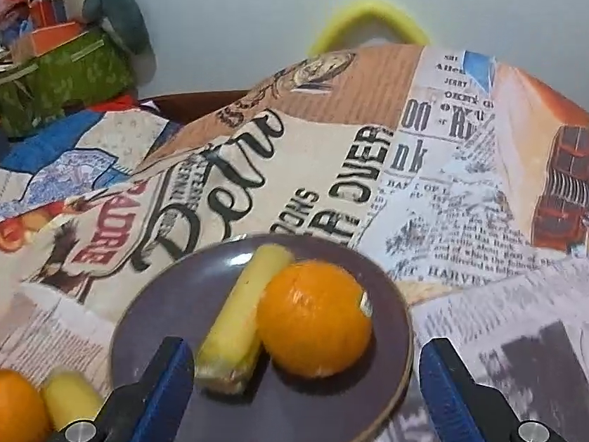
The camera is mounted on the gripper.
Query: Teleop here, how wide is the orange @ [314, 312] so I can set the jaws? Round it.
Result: approx. 6 cm
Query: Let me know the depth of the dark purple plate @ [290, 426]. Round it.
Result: approx. 23 cm
